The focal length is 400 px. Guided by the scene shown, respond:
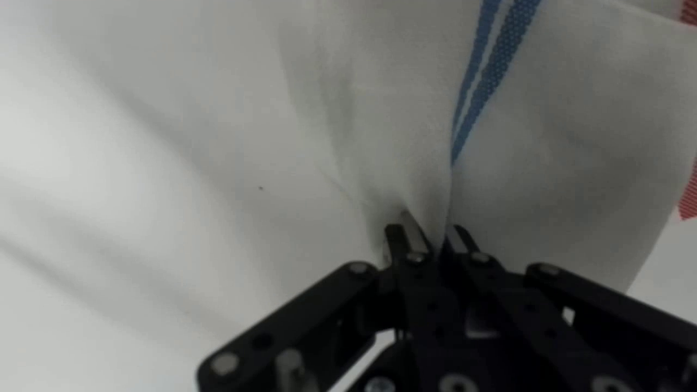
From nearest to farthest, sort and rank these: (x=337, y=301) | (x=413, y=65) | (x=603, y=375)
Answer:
(x=603, y=375), (x=337, y=301), (x=413, y=65)

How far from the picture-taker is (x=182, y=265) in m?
0.19

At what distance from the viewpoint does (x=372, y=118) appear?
0.15 m

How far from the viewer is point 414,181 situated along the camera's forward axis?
0.507 feet

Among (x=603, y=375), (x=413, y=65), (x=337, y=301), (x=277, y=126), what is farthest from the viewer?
(x=277, y=126)

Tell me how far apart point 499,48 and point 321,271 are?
130 millimetres

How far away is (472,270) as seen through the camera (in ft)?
0.41

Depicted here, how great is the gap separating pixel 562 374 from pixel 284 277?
147 millimetres

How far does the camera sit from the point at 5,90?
15.1 centimetres

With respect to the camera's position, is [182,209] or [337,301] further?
[182,209]

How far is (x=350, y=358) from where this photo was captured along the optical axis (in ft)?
0.38

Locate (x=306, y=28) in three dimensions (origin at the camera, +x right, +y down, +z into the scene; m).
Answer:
(-0.017, -0.065, 0.153)

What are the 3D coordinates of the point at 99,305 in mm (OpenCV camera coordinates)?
(-118, 51, 189)

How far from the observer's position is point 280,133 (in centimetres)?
17.5

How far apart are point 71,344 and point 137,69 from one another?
0.449ft

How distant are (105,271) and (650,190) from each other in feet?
0.80

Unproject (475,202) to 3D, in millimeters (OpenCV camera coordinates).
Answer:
(52, 2, 168)

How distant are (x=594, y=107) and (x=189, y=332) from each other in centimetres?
21.2

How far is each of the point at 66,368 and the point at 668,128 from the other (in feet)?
0.96

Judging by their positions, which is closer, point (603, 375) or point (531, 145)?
point (603, 375)

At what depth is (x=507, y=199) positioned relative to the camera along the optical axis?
0.17 m

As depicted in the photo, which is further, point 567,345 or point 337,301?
point 337,301

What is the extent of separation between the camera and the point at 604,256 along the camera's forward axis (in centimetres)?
18.4
